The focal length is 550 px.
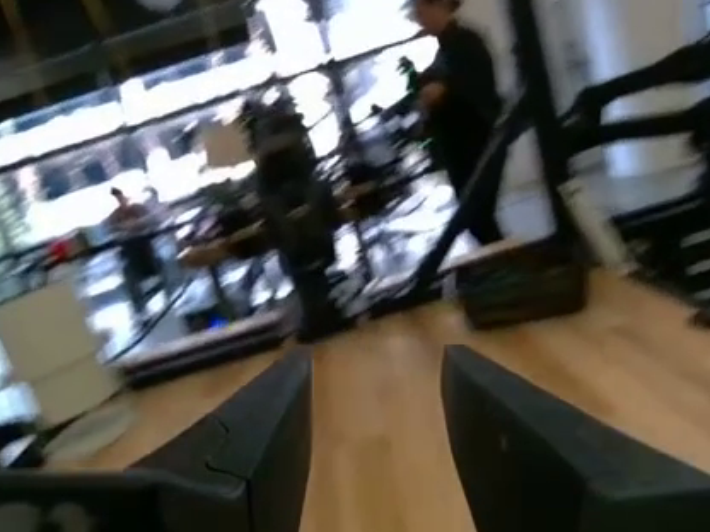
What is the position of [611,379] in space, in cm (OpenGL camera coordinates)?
(21.7, -9.6, -47.4)

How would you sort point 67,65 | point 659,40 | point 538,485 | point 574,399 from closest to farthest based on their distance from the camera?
1. point 538,485
2. point 574,399
3. point 659,40
4. point 67,65

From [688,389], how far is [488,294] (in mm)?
233

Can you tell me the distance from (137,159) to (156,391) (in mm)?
3329

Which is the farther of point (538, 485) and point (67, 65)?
point (67, 65)

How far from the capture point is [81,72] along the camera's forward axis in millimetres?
3663

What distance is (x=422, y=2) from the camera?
2.423m

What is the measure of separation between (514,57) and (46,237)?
391.2 centimetres

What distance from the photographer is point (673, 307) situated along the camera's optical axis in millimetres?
565

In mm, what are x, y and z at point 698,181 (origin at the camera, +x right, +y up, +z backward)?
(502, 123, -828)

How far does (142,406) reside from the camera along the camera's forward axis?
2.354 feet

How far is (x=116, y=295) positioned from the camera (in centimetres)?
338.8

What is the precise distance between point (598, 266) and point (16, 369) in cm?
71.3

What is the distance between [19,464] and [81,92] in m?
3.693

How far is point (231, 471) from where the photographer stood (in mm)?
59

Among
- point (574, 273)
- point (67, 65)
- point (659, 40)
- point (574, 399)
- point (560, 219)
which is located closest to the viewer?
point (574, 399)

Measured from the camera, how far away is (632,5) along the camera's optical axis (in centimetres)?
335.7

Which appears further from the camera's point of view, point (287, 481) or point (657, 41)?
point (657, 41)

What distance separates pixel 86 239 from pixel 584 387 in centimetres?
366.0

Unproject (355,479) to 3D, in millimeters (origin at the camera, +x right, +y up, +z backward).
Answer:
(0, -171, -437)

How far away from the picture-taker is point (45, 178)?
3.714 metres

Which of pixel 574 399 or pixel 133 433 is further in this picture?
pixel 133 433

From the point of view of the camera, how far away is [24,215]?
12.295 ft
